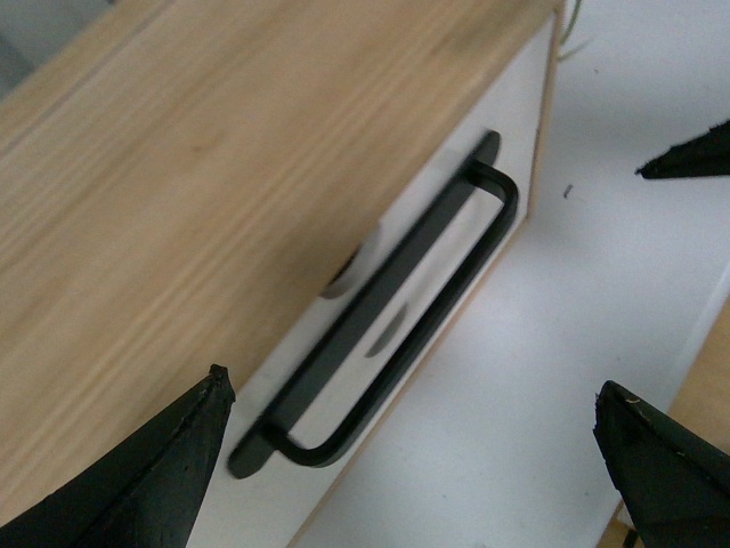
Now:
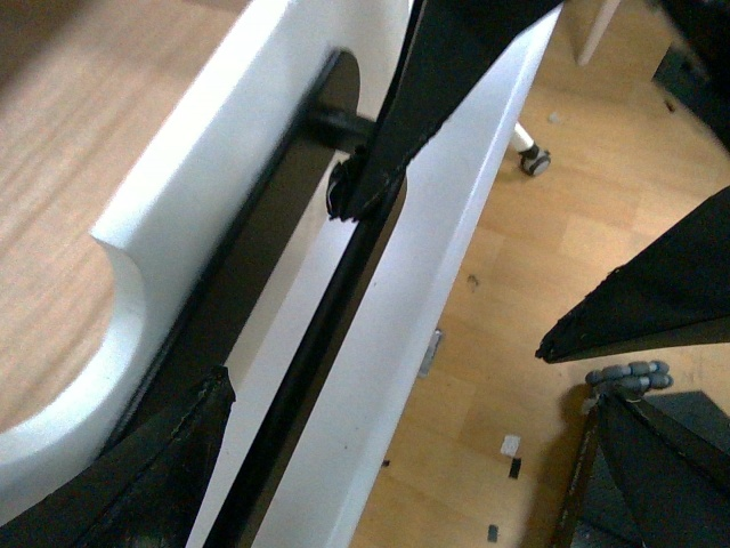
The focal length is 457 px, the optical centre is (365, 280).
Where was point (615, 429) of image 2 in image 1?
on the gripper
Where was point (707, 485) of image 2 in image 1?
on the gripper
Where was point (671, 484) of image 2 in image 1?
on the gripper
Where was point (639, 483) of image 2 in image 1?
on the gripper
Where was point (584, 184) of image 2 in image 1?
out of view
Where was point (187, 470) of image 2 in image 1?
on the gripper
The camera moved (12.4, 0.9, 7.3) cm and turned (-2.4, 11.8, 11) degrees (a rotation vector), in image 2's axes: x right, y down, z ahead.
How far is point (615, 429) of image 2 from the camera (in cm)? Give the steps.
In image 1: it moves with the camera, so can't triangulate
Estimated depth ≈ 9.3 cm
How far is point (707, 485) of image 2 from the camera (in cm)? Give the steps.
In image 1: it moves with the camera, so can't triangulate
Estimated depth ≈ 7.0 cm
